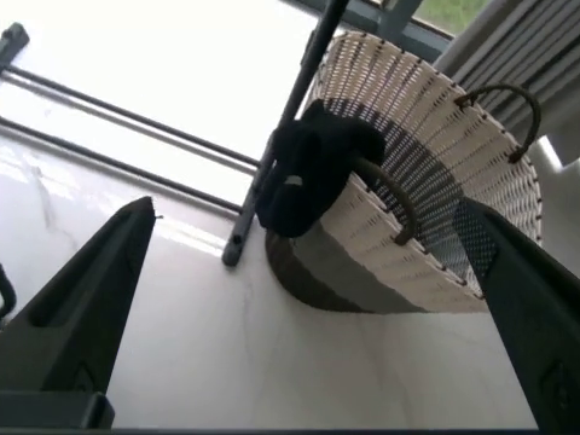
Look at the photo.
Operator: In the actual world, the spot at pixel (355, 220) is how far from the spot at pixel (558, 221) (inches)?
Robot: About 40.8 in.
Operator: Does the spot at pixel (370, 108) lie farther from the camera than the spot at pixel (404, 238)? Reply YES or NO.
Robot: YES.
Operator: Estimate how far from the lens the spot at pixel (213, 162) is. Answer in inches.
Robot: About 39.4 in.
